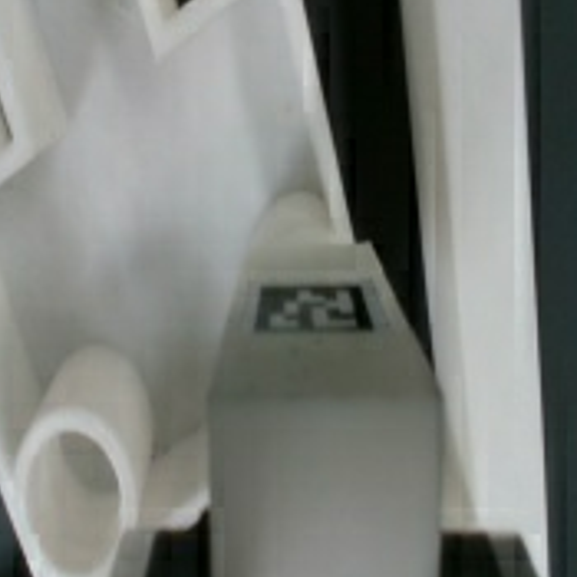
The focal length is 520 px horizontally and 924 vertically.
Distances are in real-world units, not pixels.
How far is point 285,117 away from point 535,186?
0.261 ft

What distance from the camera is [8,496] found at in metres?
0.136

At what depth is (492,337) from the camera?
13.9 centimetres

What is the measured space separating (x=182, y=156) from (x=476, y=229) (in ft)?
0.269

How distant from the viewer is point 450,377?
0.148 meters

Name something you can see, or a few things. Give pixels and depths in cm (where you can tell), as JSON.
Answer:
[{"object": "flat slab", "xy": [140, 258], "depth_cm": 15.6}, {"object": "bar", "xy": [318, 423]}]

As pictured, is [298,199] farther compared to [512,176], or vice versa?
[298,199]

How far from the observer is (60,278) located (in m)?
0.154

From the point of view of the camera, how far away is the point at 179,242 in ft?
0.512

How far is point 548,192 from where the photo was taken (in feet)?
0.537

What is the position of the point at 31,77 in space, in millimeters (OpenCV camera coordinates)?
(-66, -30, 133)

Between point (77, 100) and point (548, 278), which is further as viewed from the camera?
point (548, 278)

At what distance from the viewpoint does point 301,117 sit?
0.152 meters

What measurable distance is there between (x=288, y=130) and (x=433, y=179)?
0.137 feet

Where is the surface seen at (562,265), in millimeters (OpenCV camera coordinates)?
(87, -4, 168)

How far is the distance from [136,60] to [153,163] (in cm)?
1.7

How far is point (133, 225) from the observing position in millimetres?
154

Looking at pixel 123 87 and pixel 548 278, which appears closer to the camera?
pixel 123 87
